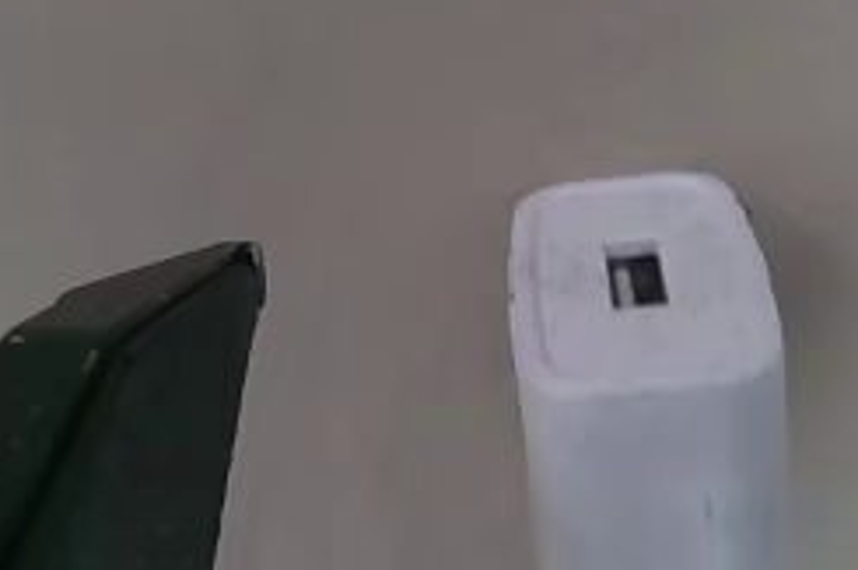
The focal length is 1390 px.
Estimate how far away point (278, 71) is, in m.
0.13
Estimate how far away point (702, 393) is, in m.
0.11
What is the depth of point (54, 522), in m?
0.07
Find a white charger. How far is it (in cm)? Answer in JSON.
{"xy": [642, 319], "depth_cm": 11.3}
